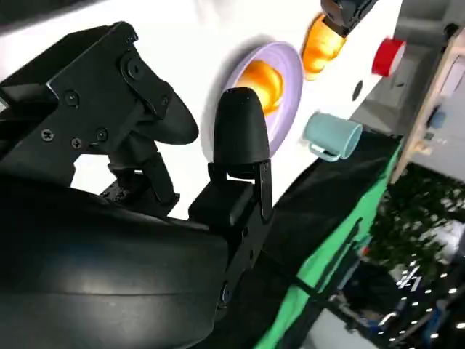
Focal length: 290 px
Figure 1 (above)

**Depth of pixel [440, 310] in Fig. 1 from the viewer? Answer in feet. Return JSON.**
{"answer_ft": 16.4}

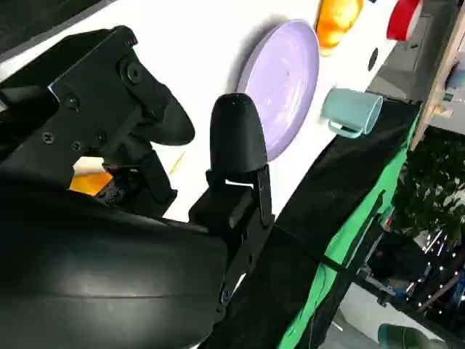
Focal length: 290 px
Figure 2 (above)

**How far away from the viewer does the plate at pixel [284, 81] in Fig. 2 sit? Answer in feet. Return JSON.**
{"answer_ft": 1.3}

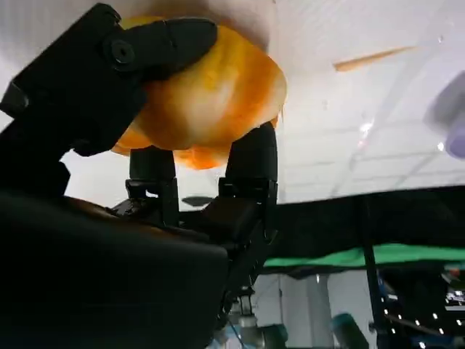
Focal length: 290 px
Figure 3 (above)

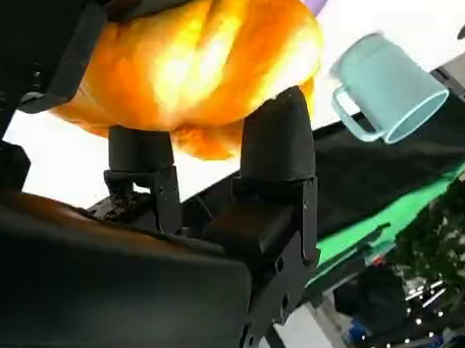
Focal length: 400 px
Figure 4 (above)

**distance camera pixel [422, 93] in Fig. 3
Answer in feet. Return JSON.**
{"answer_ft": 0.7}

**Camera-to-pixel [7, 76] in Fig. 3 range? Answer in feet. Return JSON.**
{"answer_ft": 0.5}

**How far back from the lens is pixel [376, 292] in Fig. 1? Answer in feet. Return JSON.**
{"answer_ft": 9.1}

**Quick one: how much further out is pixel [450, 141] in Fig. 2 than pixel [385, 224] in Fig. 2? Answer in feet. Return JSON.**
{"answer_ft": 6.3}

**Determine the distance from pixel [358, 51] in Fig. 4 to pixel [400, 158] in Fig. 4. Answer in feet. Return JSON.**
{"answer_ft": 1.7}

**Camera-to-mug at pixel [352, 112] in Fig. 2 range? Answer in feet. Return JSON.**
{"answer_ft": 1.8}

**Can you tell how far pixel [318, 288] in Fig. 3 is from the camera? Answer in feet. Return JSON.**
{"answer_ft": 5.0}

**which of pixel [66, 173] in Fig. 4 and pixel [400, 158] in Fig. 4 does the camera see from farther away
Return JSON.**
{"answer": "pixel [400, 158] in Fig. 4"}

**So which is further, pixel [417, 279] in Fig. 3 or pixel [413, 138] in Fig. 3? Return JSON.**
{"answer": "pixel [417, 279] in Fig. 3"}

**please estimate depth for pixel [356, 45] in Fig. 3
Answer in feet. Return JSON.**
{"answer_ft": 0.5}

